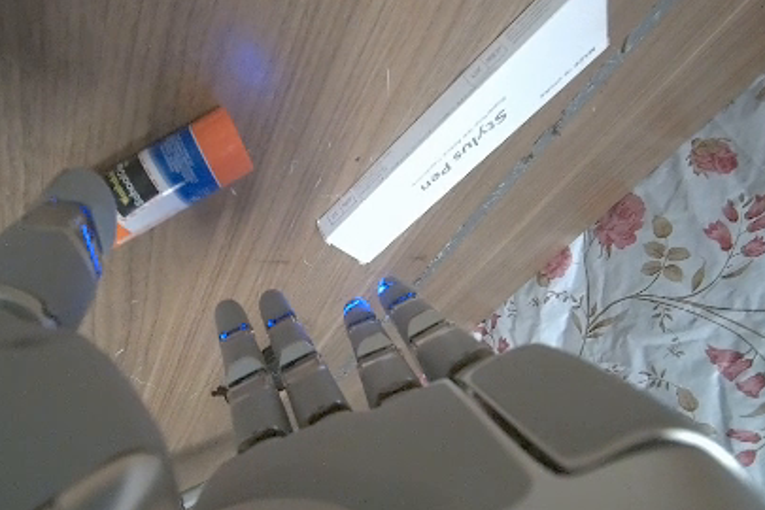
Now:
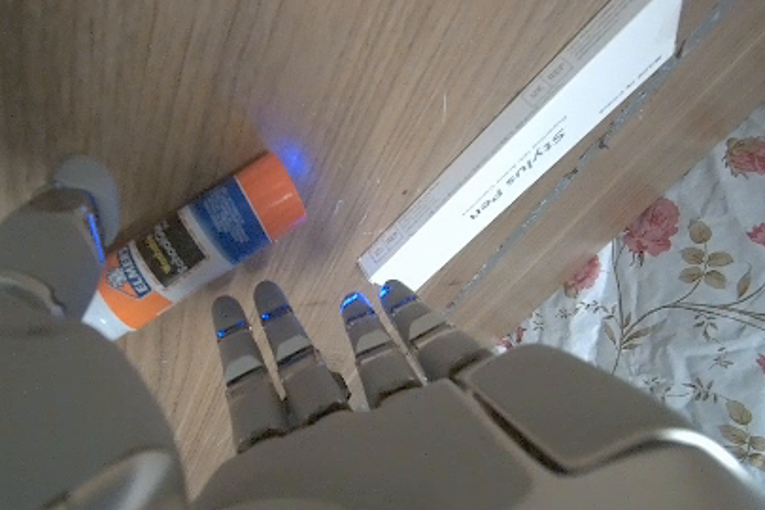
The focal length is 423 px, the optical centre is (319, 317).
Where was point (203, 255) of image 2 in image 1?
[156, 191]
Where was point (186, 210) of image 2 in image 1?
[145, 152]
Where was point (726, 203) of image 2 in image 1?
[687, 200]
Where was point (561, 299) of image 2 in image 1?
[534, 287]
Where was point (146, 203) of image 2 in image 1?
[111, 142]
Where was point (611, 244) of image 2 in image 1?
[582, 236]
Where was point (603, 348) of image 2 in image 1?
[570, 336]
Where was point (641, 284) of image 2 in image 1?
[607, 275]
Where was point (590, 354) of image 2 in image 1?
[557, 341]
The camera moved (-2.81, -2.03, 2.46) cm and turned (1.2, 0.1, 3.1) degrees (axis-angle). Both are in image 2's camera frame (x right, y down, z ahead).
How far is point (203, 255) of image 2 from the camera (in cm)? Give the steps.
Match in image 1: (156, 191)
Lens distortion: small, but non-square pixels can throw off triangulation
Depth by eye: about 15.1 cm
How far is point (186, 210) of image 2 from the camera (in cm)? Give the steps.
Match in image 1: (145, 152)
Lens distortion: small, but non-square pixels can throw off triangulation
Depth by eye: about 15.1 cm
